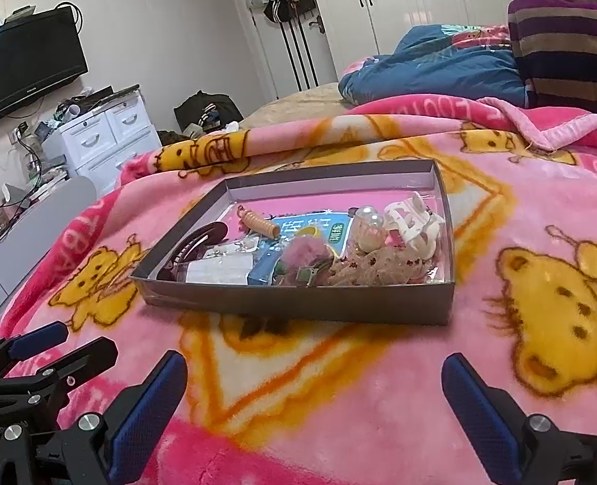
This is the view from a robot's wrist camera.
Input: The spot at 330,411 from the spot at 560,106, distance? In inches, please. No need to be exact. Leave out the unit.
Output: 26
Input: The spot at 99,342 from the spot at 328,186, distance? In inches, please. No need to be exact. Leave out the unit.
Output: 13
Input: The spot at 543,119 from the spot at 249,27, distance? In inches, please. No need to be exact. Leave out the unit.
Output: 135
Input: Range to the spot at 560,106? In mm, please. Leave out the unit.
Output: 403
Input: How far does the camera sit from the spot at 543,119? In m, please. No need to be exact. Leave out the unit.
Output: 0.40
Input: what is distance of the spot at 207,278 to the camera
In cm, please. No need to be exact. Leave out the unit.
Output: 29
